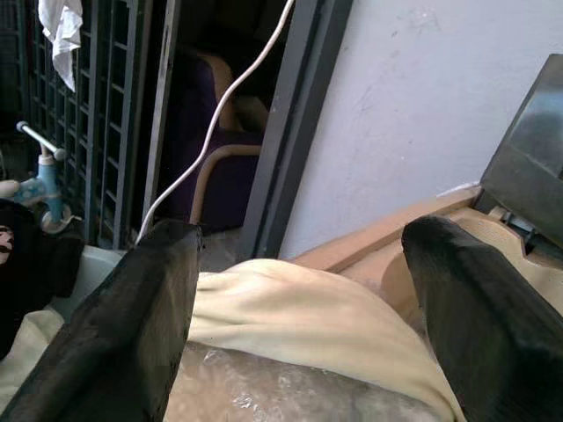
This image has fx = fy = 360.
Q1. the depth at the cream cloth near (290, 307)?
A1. 148 millimetres

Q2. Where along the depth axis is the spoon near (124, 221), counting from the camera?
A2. Not in frame

